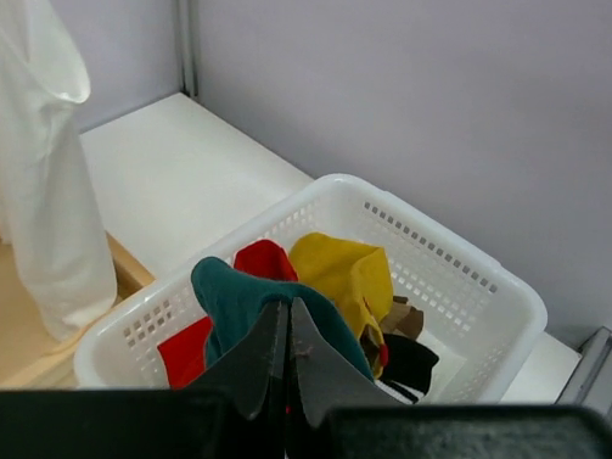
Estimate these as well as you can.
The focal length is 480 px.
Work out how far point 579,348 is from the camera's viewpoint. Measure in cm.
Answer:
Point 579,348 sits about 58.2 centimetres away.
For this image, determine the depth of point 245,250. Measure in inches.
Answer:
17.9 inches, roughly.
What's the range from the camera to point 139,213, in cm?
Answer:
Roughly 60.5 centimetres from the viewpoint.
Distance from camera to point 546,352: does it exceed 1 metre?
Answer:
No
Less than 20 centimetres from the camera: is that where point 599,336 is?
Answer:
No
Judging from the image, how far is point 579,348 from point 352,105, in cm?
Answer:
Looks like 41.6 centimetres.
